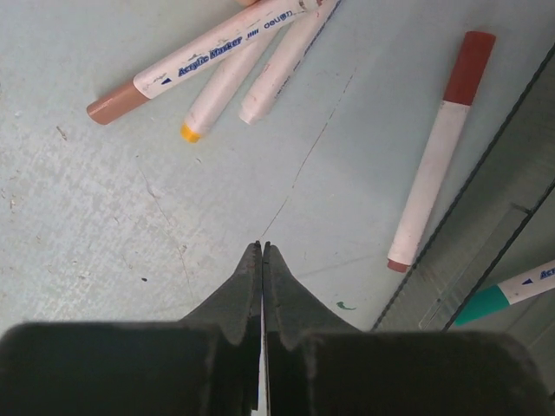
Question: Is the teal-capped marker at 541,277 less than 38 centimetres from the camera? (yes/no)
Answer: Yes.

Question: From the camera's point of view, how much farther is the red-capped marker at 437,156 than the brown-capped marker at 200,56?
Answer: 3.4 centimetres.

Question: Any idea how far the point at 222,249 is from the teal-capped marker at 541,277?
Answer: 17.6 centimetres.

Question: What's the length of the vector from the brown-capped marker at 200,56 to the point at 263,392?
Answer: 14.2 centimetres.

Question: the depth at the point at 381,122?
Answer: 18.8 centimetres.

